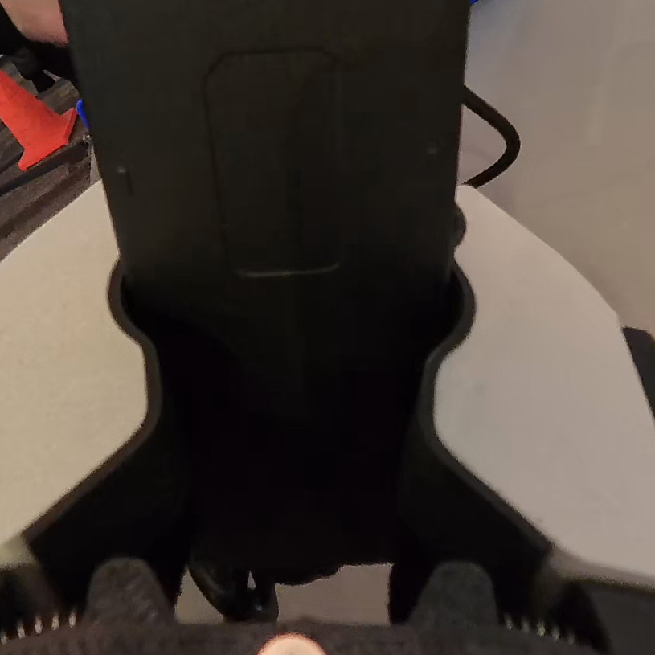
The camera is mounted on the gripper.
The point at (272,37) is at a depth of 6.8 centimeters.
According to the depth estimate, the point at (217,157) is 7.6 centimeters from the camera.
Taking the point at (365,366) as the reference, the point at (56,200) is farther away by 240.6 centimeters.
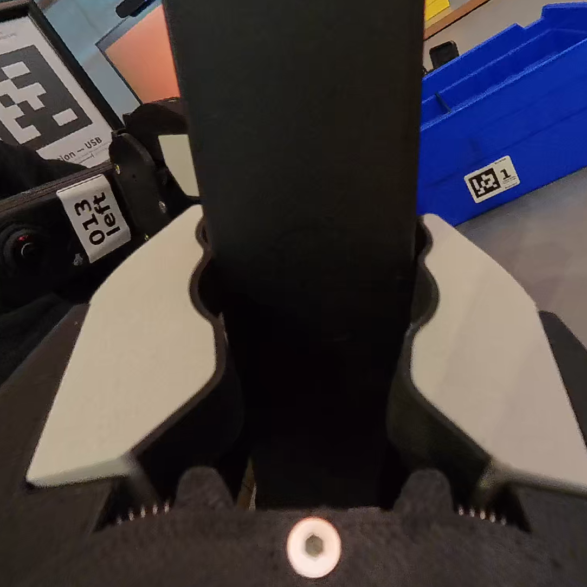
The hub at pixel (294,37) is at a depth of 7.5 centimeters.
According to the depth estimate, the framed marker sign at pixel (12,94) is 70.2 centimeters from the camera.
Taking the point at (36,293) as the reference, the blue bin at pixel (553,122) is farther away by 12.5 centimeters.
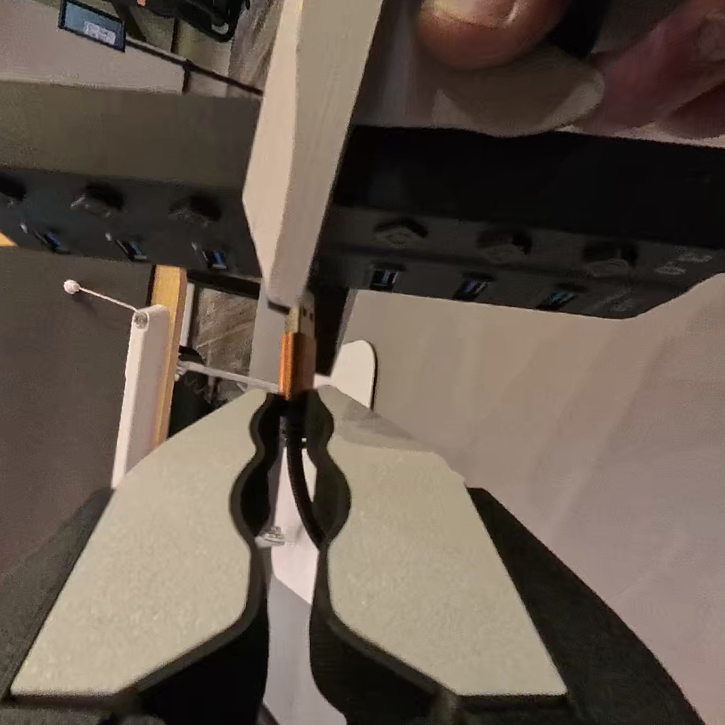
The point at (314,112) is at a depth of 9.5 centimeters.
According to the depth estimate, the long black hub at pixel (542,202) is 11.9 centimeters from the camera.
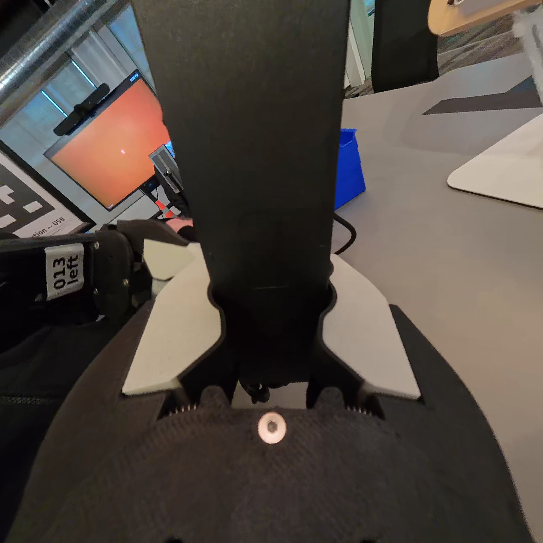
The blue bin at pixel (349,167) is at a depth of 37.5 centimeters.
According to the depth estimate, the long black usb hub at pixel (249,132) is 6.1 centimeters from the camera.
